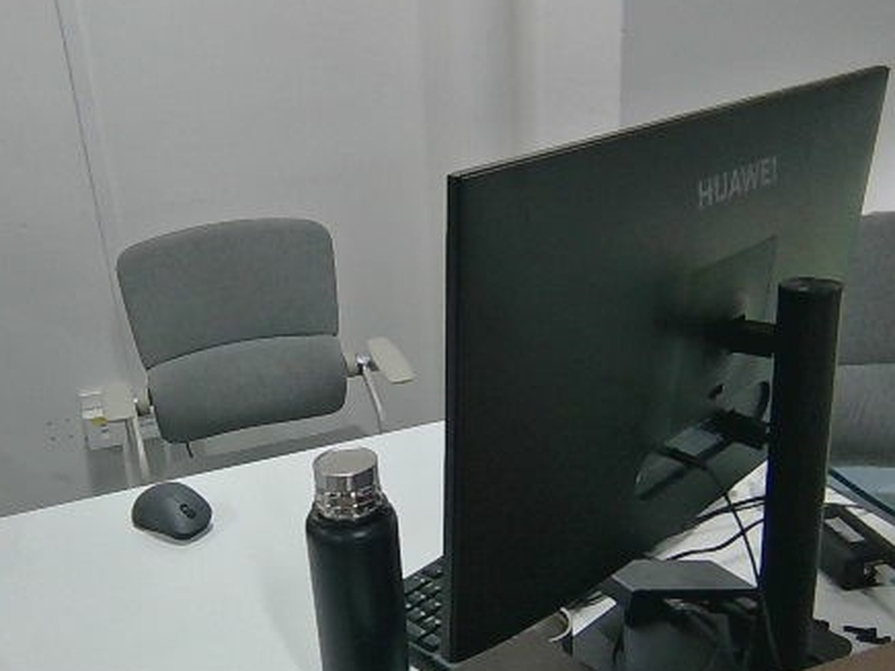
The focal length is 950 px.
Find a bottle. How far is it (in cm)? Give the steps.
Position in the image: (356, 567)
Opposite edges: (313, 587), (400, 580)
Size in pixels = √((400 - 313)² + (587 - 580)²) = 87 px
Real size ≈ 6.6 cm
Depth = focal length × real size / size in pixels = 950 × 6.6 / 87 = 72.1 cm
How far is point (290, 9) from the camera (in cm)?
219.6
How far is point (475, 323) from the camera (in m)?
0.509
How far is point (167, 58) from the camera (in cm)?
214.2
